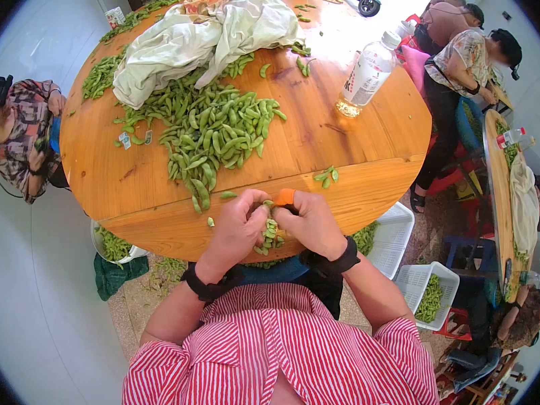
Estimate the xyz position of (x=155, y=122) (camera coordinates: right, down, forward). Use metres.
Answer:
(-0.251, -0.176, 0.383)

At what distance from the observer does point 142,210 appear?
1.152ft

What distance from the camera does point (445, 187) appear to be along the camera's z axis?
1.14m

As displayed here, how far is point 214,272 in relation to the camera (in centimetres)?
25.9

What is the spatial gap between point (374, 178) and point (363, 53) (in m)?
0.25

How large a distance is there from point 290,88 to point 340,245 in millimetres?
350

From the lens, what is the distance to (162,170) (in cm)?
36.7

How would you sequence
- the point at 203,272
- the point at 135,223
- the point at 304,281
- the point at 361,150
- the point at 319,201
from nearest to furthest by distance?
1. the point at 203,272
2. the point at 319,201
3. the point at 135,223
4. the point at 361,150
5. the point at 304,281

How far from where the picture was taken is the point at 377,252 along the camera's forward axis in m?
1.02

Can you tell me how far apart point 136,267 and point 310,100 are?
3.947ft

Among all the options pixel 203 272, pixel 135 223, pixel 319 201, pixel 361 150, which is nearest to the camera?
pixel 203 272

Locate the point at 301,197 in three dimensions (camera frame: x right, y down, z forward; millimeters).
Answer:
(44, -6, 290)

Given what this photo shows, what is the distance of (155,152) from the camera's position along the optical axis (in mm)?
375

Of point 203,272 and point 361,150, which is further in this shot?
point 361,150

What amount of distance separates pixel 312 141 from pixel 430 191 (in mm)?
1330

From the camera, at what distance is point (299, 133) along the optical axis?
1.305 ft

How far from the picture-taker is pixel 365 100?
339mm

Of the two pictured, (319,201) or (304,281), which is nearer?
(319,201)

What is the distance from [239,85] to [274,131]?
14.7 centimetres

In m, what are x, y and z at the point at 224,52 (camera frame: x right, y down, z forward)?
(-0.088, -0.294, 0.320)

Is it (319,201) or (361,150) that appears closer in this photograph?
(319,201)

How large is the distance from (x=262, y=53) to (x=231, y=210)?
428 millimetres

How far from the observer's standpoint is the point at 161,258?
1.06 metres
